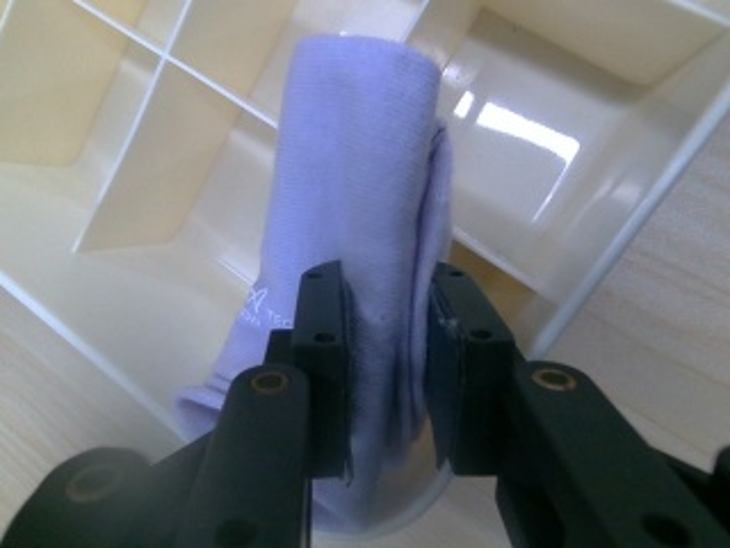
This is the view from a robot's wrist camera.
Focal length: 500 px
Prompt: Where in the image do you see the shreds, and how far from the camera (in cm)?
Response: Not in this picture

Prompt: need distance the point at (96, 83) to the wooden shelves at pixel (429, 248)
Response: Not in view

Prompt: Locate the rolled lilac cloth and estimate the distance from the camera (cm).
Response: (357, 206), 9 cm

